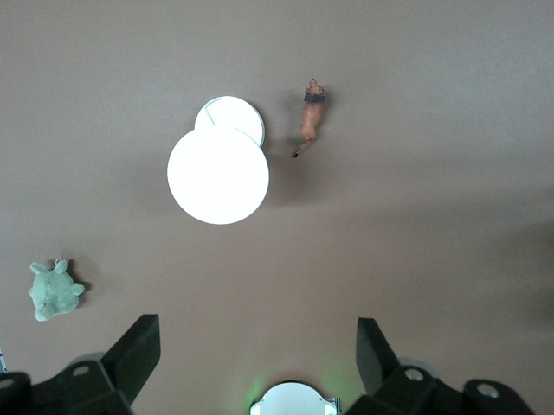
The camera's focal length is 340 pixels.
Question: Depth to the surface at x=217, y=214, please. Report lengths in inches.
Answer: 15.8 in

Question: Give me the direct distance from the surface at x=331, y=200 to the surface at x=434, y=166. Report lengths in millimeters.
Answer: 192 mm

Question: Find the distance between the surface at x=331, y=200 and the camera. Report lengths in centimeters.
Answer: 62.3 cm

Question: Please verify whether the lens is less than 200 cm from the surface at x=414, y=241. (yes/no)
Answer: yes

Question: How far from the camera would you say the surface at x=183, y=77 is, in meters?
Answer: 0.586 m

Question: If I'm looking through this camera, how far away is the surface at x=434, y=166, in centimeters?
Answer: 59.6 cm

